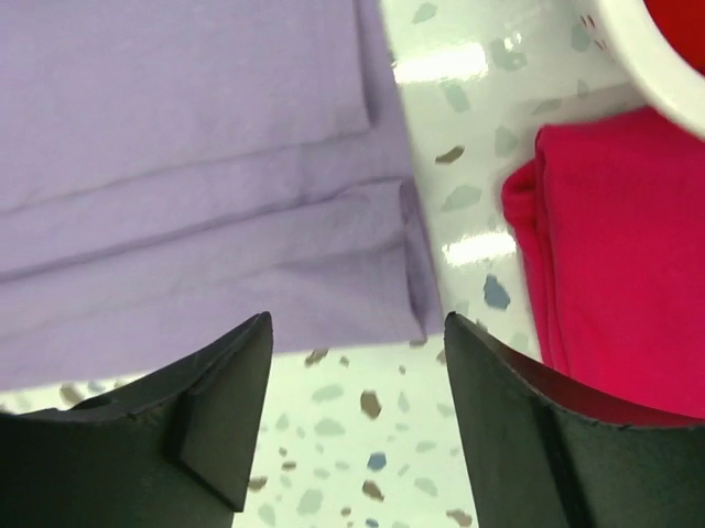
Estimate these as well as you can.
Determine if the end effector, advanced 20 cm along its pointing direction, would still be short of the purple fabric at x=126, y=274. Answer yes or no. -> no
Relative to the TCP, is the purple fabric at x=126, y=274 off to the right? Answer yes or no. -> no
